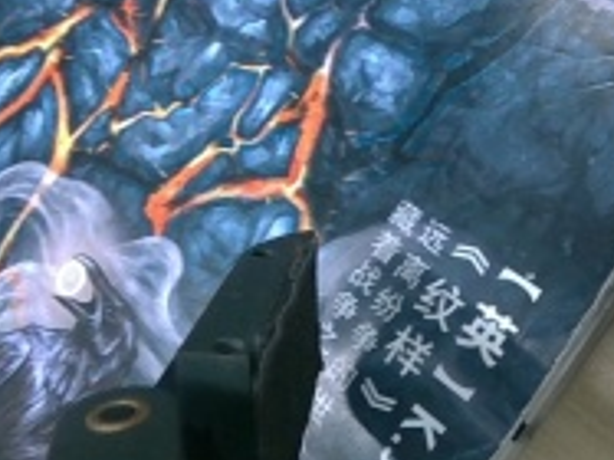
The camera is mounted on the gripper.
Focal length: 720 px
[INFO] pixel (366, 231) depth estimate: 12.6 cm
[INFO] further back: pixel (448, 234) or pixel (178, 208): pixel (178, 208)
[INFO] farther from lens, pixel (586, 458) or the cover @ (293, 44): the cover @ (293, 44)
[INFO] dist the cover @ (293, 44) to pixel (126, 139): 4.1 cm
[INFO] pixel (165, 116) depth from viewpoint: 15.3 cm
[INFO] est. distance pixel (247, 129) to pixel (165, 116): 2.0 cm
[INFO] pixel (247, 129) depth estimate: 14.3 cm
